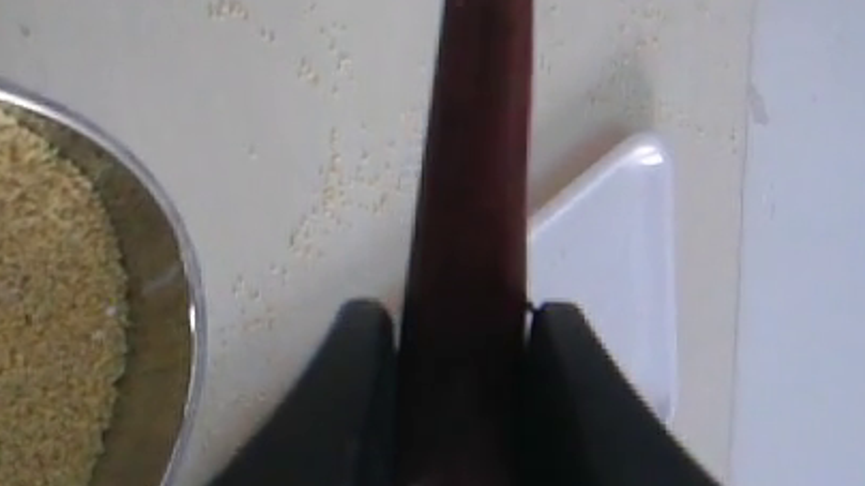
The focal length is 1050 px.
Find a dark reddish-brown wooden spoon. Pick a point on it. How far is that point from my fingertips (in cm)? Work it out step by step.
Where the fingertips would meet: pixel (459, 379), depth ≈ 12.0 cm
Dark reddish-brown wooden spoon: pixel (465, 270), depth ≈ 11.0 cm
Forward = object depth − fingertip depth = 11.0 − 12.0 = -1.0 cm
Right of the fingertips ≈ 0.1 cm
Down from the fingertips ≈ -1.4 cm
Straight-line distance = √(forward² + right² + down²) = √((-1.0)² + 0.1² + (-1.4)²) = 1.7 cm
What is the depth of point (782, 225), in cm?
56.5
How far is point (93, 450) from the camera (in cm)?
22.1
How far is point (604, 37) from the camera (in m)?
0.426
